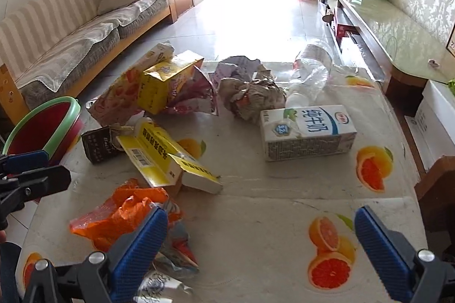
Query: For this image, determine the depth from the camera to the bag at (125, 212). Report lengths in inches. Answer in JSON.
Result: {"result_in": 6.7}
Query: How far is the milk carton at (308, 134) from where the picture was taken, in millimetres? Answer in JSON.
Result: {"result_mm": 250}
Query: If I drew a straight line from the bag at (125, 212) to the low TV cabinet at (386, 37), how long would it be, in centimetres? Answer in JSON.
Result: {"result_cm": 88.8}
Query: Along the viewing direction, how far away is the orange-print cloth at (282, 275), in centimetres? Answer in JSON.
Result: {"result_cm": 18.4}
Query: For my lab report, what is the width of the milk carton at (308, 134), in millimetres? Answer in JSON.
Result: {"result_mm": 62}
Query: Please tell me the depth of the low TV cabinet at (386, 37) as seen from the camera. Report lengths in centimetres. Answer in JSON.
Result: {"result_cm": 67.9}
